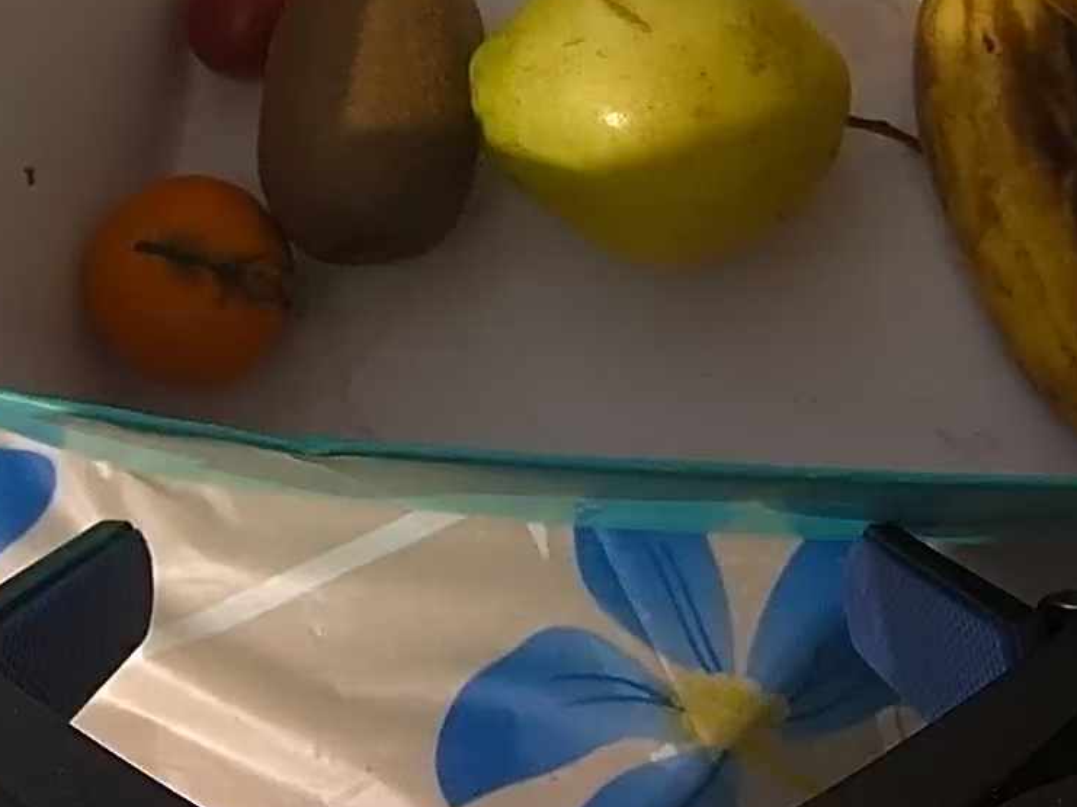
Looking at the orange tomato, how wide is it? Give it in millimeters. ~40 mm.
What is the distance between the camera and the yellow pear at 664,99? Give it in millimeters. ~177 mm.
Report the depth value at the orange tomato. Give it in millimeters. ~196 mm.
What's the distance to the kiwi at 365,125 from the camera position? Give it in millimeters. ~200 mm.
